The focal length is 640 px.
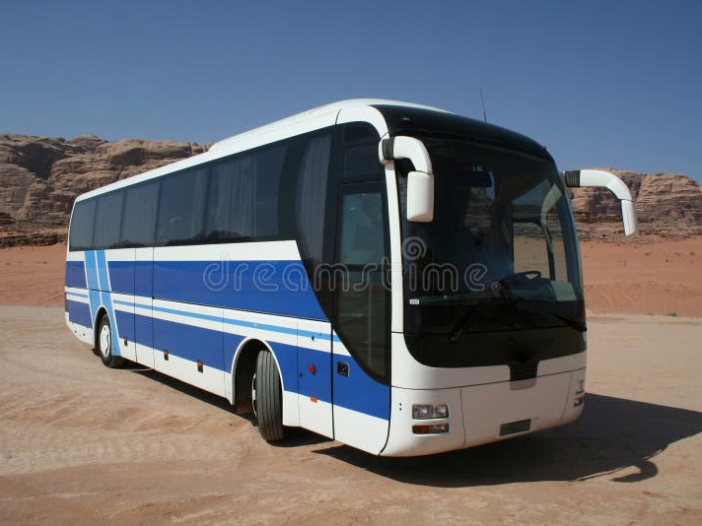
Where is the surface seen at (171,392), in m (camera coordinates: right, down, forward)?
(-2.81, 2.02, 10.06)

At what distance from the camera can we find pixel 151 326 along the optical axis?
10083 mm

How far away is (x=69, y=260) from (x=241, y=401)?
28.3 ft

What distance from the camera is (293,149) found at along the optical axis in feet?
22.5

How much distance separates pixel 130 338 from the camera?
10951mm

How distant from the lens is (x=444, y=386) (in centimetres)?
531

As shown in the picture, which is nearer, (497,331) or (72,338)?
(497,331)

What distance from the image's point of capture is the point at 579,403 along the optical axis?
6.47 metres

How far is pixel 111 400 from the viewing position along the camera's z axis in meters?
9.03

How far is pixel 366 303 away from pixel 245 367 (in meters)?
2.63

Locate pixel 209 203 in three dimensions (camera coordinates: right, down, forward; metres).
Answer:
(-1.84, -0.77, 8.37)

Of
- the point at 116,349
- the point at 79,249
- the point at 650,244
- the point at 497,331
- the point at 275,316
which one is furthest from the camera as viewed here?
the point at 650,244

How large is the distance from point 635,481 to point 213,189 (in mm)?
5813

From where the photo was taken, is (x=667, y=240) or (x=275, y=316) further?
(x=667, y=240)

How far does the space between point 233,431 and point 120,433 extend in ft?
4.22

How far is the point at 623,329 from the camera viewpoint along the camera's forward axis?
17255 millimetres

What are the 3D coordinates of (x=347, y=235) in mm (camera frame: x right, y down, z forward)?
(-32, -250, 5941)

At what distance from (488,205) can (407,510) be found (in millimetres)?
2752

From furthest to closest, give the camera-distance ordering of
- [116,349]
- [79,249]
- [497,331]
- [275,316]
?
[79,249], [116,349], [275,316], [497,331]

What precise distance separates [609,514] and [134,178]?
9.27m

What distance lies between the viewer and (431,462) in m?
6.56

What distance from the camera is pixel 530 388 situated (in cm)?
589

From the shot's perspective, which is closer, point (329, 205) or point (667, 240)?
point (329, 205)
